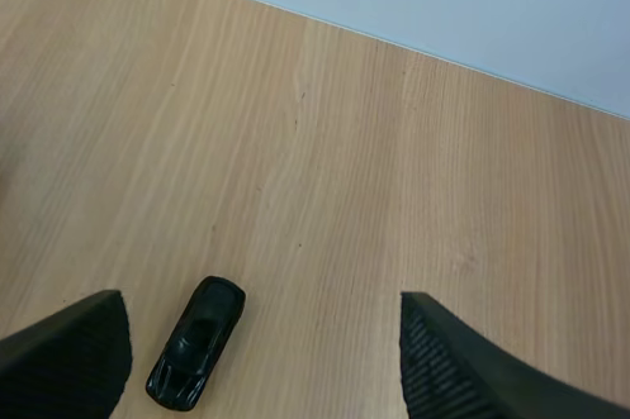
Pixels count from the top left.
Prompt: how long the car is?
Response: Taking its longest dimension, the car measures about 2.7 inches.

Prompt: For a two-finger grasp, how wide is the car?
Response: The real-world width of the car is close to 1.1 inches.

